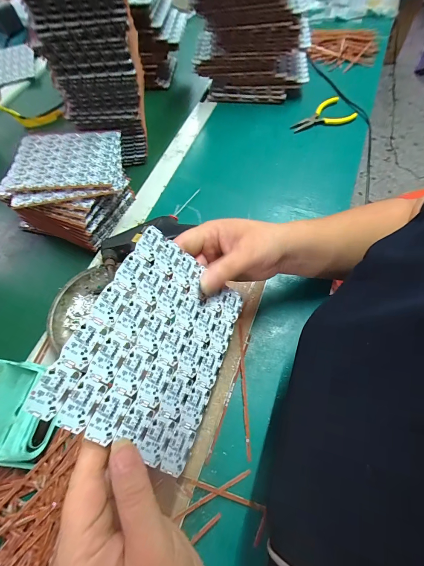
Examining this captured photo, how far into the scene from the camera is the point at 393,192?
150.6 centimetres

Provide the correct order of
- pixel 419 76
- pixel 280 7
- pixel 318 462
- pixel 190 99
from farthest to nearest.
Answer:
pixel 419 76
pixel 190 99
pixel 280 7
pixel 318 462

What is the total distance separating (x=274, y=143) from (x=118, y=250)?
14.06 inches

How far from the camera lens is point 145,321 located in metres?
0.20

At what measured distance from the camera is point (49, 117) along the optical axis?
0.58 meters

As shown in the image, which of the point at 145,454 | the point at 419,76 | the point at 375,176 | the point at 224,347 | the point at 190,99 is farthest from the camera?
the point at 419,76

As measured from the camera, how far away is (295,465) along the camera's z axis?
0.30 m

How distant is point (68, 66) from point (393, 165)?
1.77m

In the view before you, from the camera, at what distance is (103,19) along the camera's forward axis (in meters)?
0.34

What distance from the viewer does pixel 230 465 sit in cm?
29.9

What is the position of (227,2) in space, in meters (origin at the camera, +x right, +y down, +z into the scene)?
(0.026, -0.454, 0.454)

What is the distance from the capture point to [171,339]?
0.21 m

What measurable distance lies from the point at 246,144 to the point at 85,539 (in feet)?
1.82

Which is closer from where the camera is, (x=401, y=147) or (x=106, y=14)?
(x=106, y=14)

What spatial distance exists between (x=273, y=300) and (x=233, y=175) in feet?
0.78

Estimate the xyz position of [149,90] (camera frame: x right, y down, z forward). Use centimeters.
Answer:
(-14.1, -43.4, 63.2)

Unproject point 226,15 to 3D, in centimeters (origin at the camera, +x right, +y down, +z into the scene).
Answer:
(2.4, -44.9, 46.9)

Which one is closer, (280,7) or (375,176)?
(280,7)

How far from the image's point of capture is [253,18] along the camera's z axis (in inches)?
18.44

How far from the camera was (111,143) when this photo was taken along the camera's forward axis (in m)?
0.42

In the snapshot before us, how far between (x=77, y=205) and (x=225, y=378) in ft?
0.98

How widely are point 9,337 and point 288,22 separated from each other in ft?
2.34

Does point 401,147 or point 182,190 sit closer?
point 182,190
